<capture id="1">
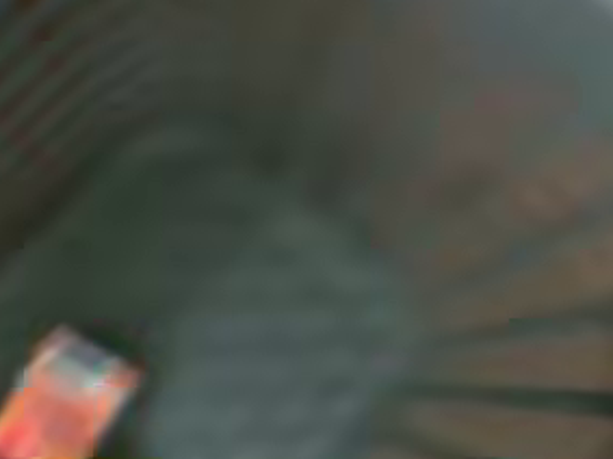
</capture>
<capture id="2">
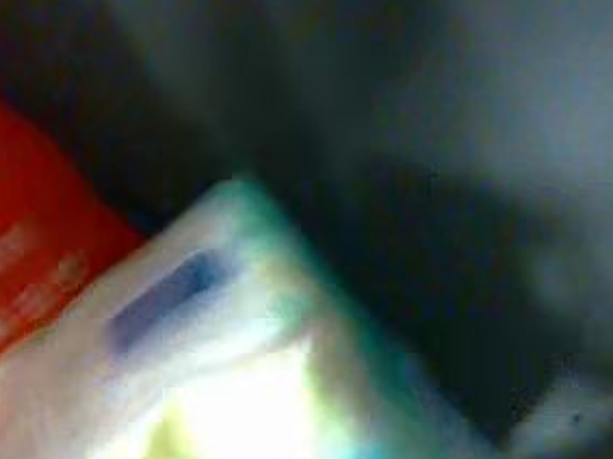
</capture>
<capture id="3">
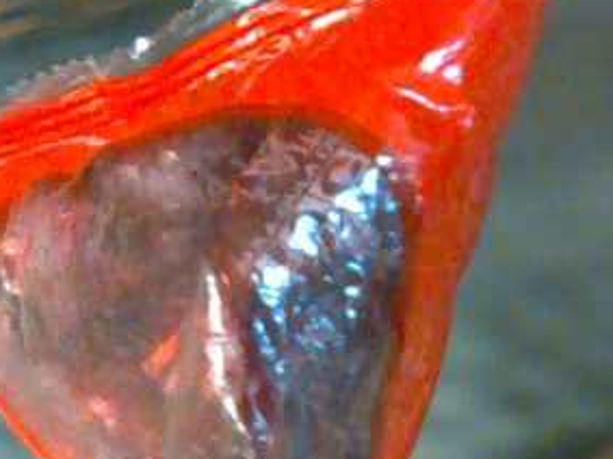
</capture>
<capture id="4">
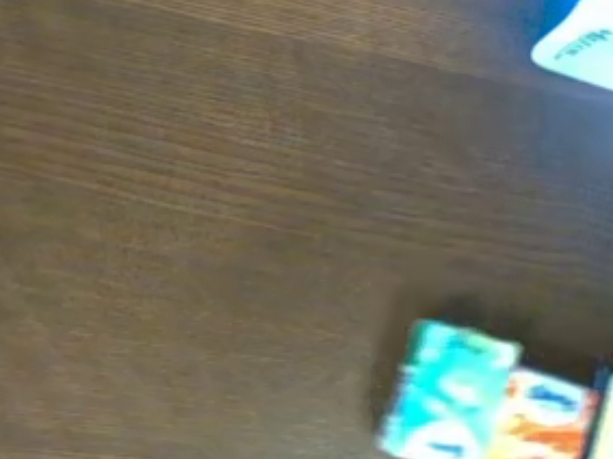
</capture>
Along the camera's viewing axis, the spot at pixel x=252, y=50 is 0.40m out.
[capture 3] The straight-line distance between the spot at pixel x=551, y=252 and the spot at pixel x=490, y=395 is 0.06m.
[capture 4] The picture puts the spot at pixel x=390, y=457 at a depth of 0.40m.
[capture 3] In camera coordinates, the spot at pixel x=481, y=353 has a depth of 0.30m.
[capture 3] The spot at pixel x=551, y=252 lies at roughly 0.30m from the camera.
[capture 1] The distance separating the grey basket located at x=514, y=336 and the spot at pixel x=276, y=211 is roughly 0.17m.
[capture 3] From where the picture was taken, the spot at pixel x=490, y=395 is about 0.30m away.
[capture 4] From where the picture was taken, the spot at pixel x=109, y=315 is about 0.37m away.
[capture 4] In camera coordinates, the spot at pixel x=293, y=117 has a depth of 0.40m.
